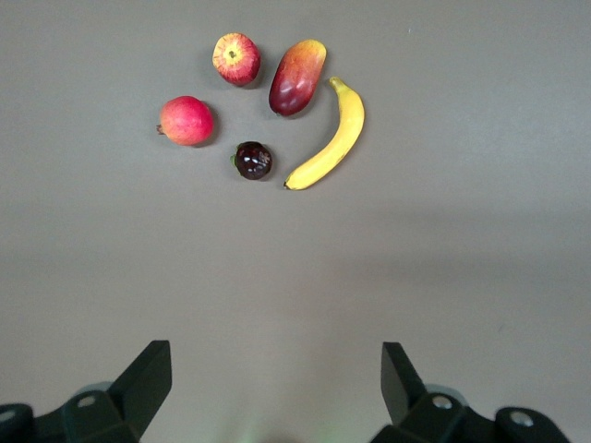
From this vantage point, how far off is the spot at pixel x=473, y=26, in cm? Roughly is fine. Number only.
55

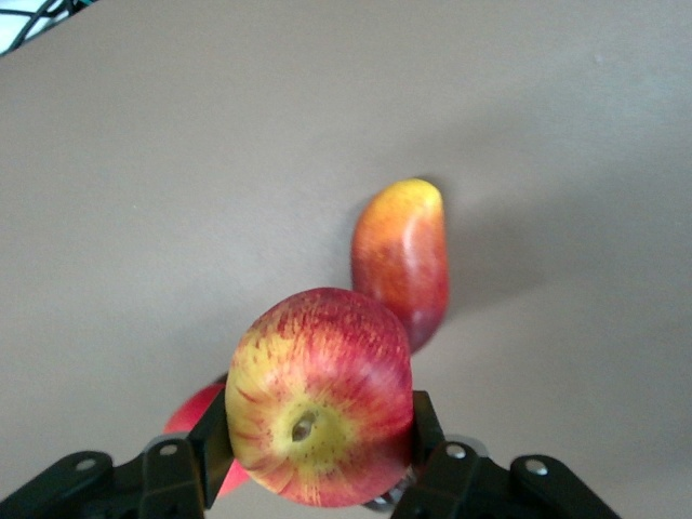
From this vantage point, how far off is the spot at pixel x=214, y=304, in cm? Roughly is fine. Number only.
33

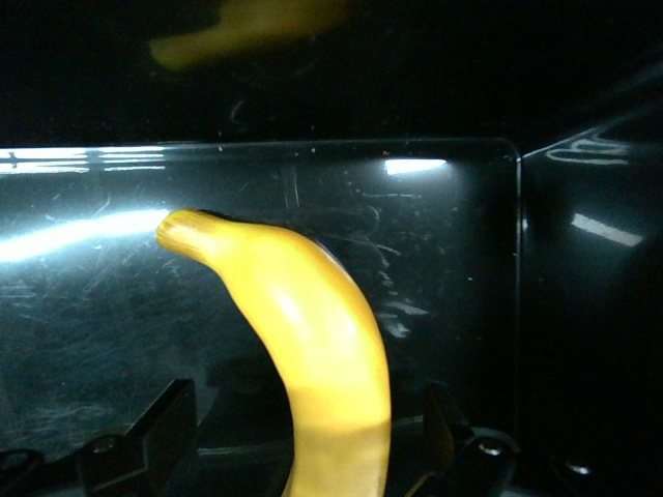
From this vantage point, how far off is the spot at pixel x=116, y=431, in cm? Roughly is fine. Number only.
17

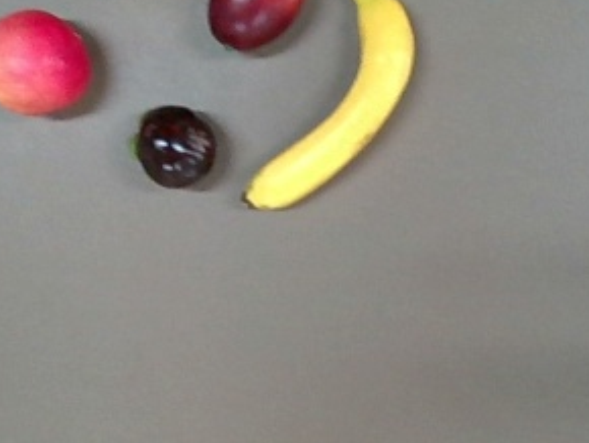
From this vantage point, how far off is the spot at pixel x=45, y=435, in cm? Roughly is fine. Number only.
66

